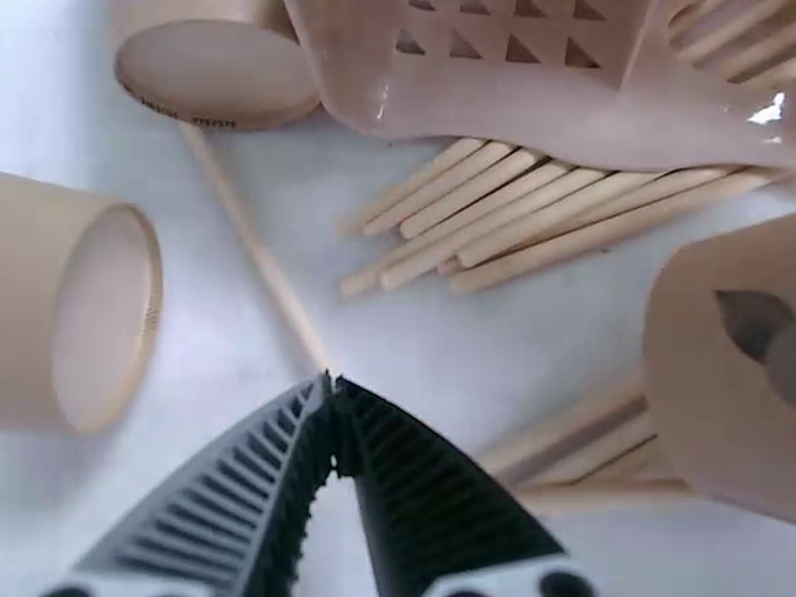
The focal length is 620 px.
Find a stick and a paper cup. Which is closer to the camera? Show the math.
Stick: pixel (535, 258), depth ≈ 15.7 cm
Paper cup: pixel (44, 274), depth ≈ 11.5 cm
Comparison: 11.5 < 15.7
Closer to the camera: paper cup
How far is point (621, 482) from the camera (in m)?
0.140
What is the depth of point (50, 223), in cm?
12.0
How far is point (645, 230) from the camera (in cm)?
15.9
